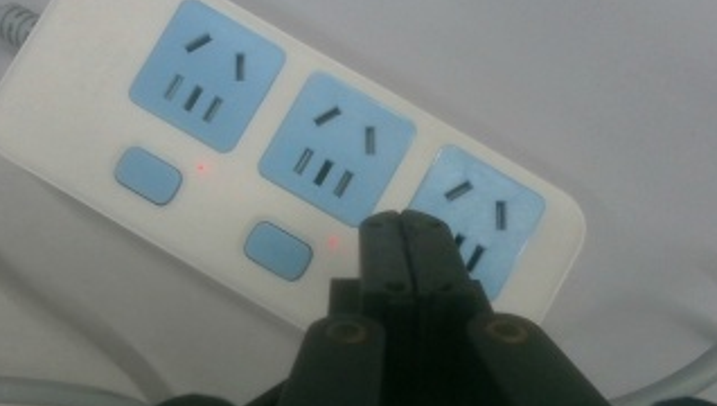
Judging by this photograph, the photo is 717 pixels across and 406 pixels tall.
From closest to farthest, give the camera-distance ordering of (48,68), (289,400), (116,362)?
(289,400) → (48,68) → (116,362)

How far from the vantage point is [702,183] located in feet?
0.561

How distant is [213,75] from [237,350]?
0.088m

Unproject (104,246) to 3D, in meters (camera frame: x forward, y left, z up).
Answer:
(0.162, 0.085, -0.015)

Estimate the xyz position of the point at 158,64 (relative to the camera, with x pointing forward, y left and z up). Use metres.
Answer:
(0.137, 0.056, 0.039)

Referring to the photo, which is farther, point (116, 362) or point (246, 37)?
point (116, 362)

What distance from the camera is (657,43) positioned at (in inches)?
6.83

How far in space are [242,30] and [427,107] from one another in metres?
0.066

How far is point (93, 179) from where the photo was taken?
0.135 m

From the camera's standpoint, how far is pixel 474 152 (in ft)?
0.456

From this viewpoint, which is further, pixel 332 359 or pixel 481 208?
pixel 481 208

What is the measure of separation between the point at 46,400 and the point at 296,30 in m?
0.144

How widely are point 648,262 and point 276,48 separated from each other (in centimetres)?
14.2

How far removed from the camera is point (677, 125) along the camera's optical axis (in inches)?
6.77

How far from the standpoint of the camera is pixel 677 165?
6.73 inches

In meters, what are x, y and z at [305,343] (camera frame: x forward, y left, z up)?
(0.067, 0.007, -0.020)

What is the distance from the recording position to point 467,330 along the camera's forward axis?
0.232 ft

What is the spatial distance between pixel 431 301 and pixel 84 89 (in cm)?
11.7

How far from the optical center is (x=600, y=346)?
6.54 inches

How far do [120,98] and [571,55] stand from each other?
0.147m

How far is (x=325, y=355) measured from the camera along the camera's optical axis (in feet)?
0.213

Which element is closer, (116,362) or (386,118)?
(386,118)

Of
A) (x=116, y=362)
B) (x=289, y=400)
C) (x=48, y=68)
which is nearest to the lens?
(x=289, y=400)
